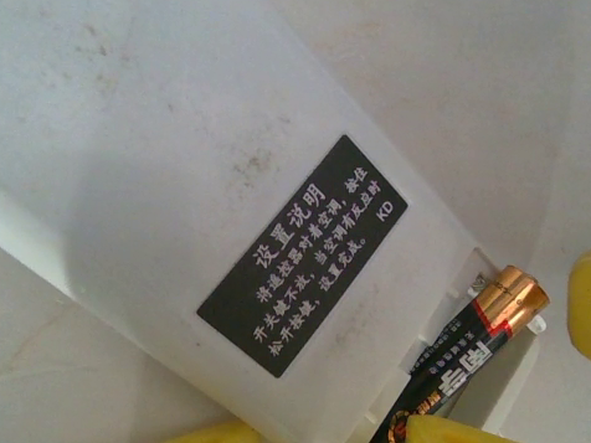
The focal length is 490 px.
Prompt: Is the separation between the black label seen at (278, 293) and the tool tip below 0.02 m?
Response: no

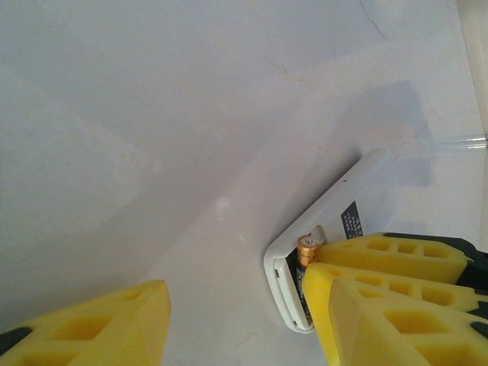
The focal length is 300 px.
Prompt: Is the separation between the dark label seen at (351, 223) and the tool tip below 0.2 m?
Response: yes

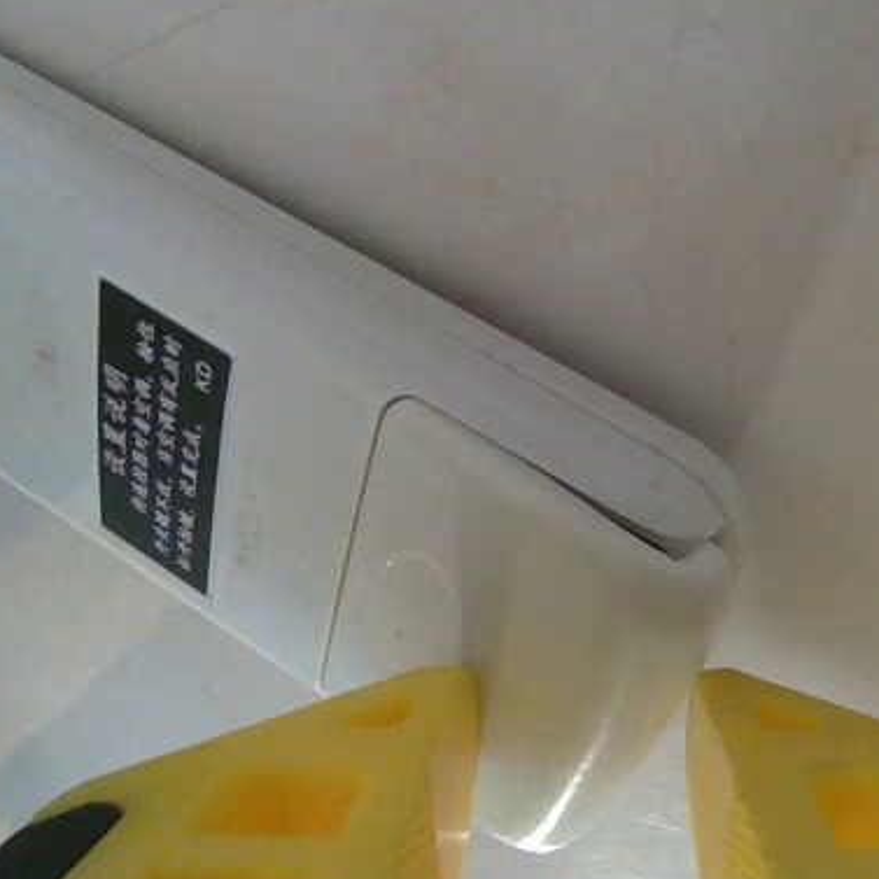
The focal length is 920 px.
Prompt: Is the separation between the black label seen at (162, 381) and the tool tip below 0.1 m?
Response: yes

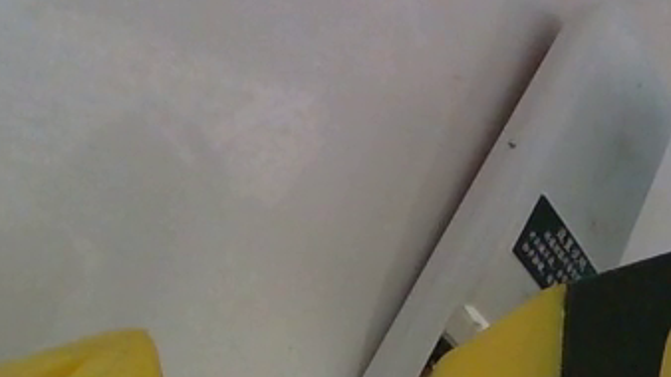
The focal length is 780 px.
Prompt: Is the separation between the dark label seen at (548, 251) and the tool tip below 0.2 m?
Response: yes

